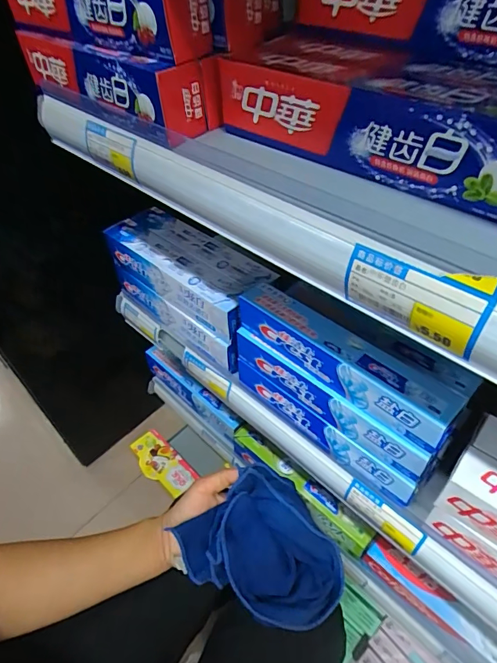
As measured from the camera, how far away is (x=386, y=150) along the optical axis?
0.784ft

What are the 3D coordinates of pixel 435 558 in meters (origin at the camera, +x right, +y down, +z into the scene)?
(0.156, 0.189, 0.357)

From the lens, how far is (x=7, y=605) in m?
0.39

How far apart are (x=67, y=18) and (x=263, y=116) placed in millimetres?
179

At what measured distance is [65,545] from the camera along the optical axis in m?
0.43

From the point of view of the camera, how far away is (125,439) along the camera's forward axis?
3.554 feet

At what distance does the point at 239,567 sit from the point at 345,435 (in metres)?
0.19

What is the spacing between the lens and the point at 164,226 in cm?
52.5

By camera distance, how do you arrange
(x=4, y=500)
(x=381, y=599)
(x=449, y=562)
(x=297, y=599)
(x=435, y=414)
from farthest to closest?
(x=4, y=500) > (x=381, y=599) > (x=297, y=599) > (x=449, y=562) > (x=435, y=414)

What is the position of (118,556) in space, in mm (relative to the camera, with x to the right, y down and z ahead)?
(-132, 228, 437)

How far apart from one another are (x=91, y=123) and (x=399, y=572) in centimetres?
54.5

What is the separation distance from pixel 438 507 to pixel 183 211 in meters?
0.29

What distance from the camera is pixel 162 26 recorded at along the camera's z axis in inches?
10.28

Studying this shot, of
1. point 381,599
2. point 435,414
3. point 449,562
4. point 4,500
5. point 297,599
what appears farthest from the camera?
point 4,500

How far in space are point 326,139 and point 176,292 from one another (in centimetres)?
25.4

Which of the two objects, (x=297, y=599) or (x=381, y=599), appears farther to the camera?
(x=381, y=599)

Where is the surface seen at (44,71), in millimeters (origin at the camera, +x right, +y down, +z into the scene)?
(-177, -226, 373)

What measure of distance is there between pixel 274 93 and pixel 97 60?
0.458 ft

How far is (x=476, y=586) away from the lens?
0.34 meters

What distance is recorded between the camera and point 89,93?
13.48 inches

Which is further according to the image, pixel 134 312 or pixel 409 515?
pixel 134 312

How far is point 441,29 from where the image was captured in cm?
25.2

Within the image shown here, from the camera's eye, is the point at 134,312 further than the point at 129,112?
Yes
